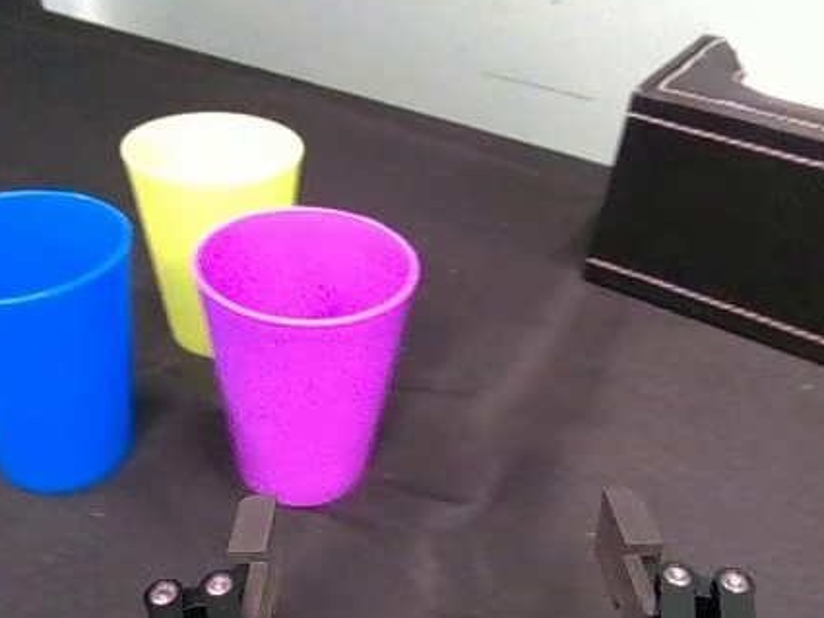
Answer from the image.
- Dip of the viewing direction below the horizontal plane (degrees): 34°
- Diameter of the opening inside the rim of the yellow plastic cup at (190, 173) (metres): 0.058 metres
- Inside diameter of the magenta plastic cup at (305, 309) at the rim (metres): 0.061 metres
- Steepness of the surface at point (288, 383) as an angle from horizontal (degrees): 83°
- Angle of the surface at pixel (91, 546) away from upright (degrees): 90°
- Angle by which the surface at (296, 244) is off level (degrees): 83°
